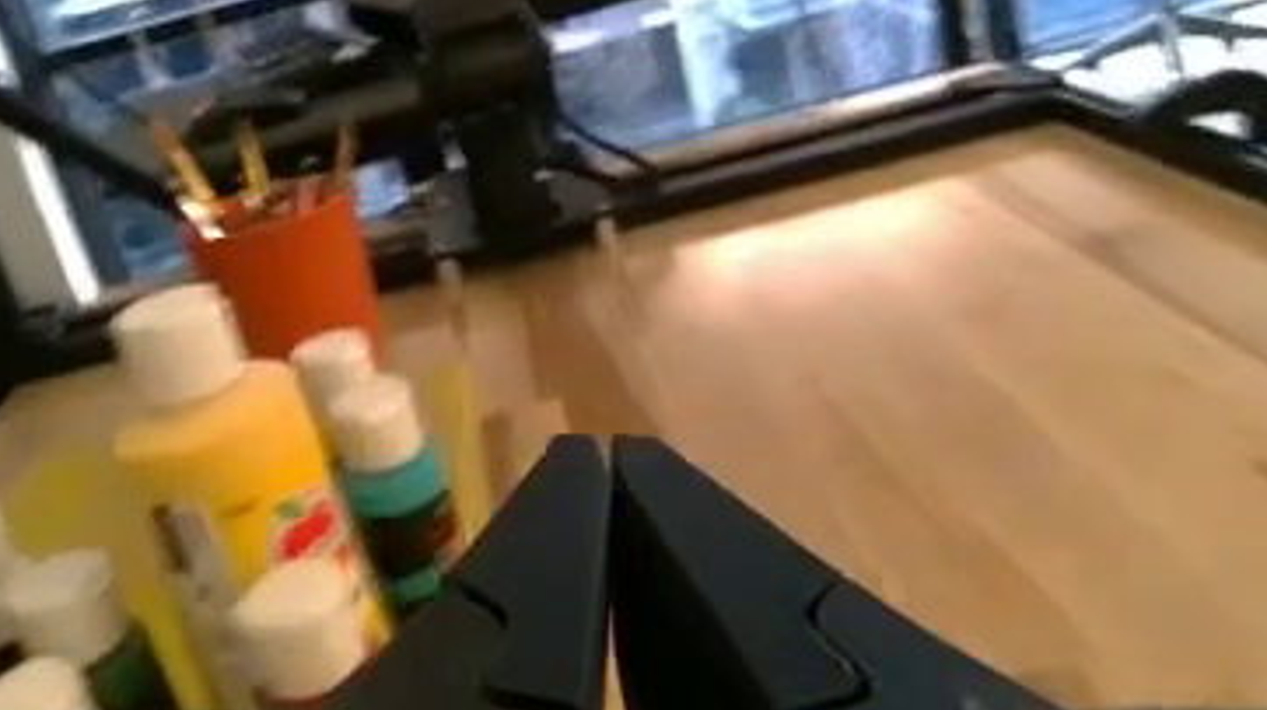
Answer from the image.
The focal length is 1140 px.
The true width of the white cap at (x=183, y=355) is 29 mm.
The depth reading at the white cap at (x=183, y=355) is 273 mm.
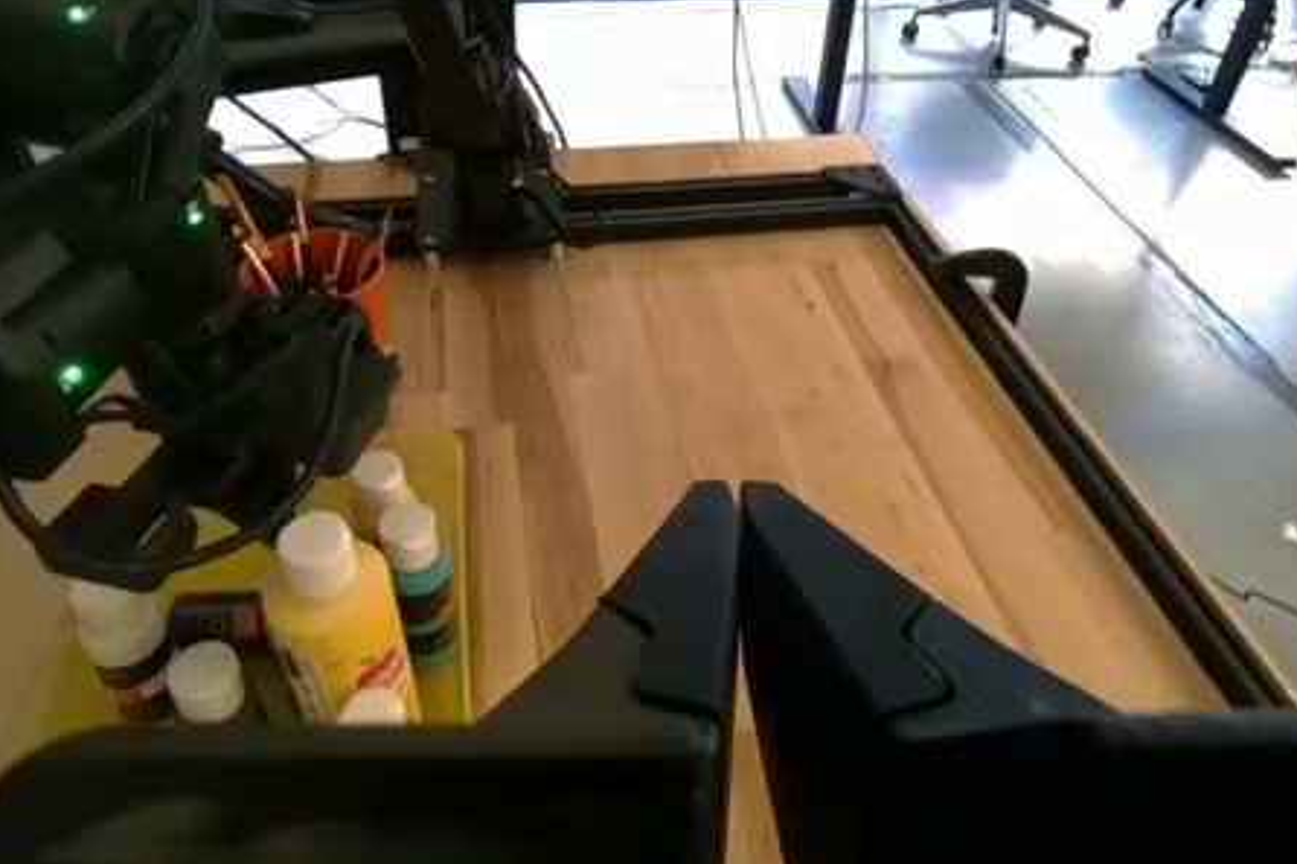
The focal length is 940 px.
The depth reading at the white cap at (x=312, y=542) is 359 mm.
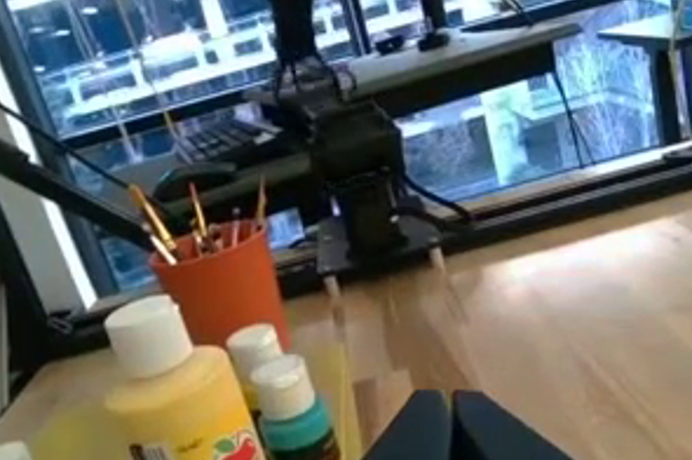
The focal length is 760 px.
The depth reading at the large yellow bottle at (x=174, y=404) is 272 mm.
